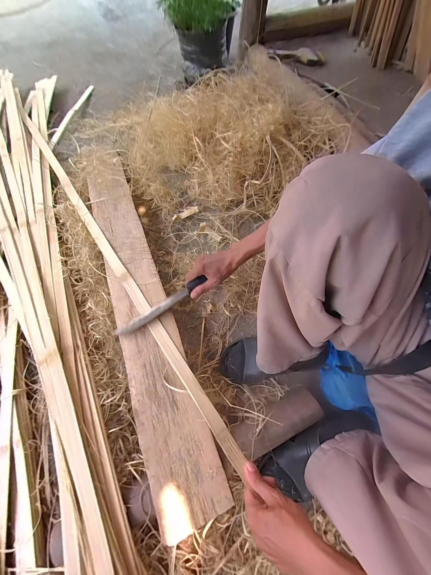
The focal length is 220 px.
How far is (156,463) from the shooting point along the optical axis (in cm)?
38.6

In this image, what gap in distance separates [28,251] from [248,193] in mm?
676

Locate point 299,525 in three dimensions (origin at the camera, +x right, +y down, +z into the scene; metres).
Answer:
(0.110, 0.311, 0.289)

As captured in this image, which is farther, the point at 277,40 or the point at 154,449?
the point at 277,40

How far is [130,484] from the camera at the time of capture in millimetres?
426

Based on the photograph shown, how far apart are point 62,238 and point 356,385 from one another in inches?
32.71

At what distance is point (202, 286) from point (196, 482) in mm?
364

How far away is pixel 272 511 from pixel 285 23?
1448 mm

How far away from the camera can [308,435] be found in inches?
18.50

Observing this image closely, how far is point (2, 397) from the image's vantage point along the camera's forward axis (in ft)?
1.608

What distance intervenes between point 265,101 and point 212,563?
1177 mm

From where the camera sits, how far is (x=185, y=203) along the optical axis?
0.781m

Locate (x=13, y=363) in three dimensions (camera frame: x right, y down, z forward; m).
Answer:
(-0.478, 0.181, 0.524)

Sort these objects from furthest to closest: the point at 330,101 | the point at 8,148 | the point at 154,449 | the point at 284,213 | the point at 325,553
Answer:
1. the point at 8,148
2. the point at 330,101
3. the point at 154,449
4. the point at 325,553
5. the point at 284,213

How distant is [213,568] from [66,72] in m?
1.981

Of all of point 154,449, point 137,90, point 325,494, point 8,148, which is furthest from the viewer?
point 137,90

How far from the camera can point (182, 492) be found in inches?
14.61

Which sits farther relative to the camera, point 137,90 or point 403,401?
point 137,90

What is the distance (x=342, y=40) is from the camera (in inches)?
36.27

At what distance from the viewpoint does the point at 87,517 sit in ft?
1.232

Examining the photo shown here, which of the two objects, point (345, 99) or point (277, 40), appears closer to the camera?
point (345, 99)

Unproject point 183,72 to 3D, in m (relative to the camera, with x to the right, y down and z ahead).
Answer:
(-0.157, -1.060, 1.092)

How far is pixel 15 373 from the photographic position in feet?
1.685
